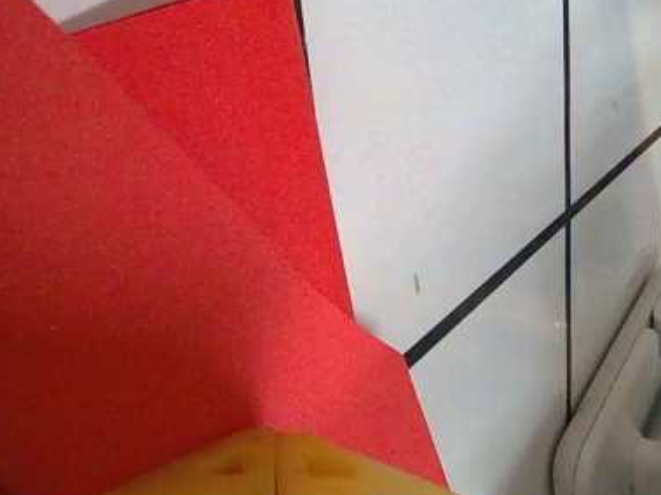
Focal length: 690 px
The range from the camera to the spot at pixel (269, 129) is 3.6 inches.
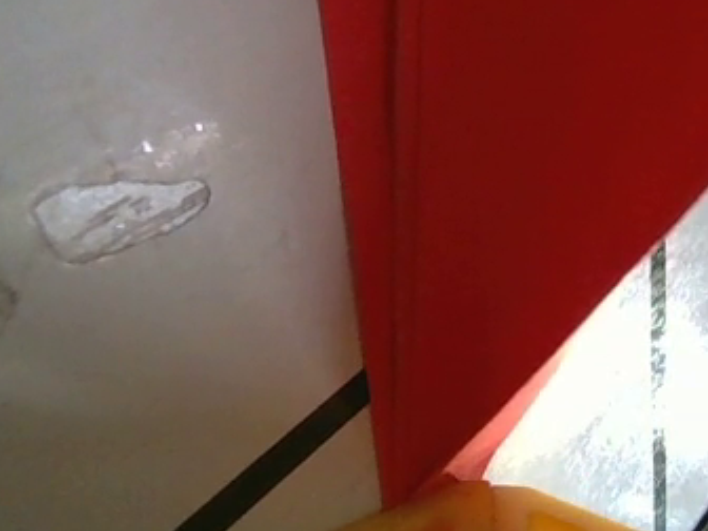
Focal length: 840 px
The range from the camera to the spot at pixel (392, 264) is 2.8 inches.
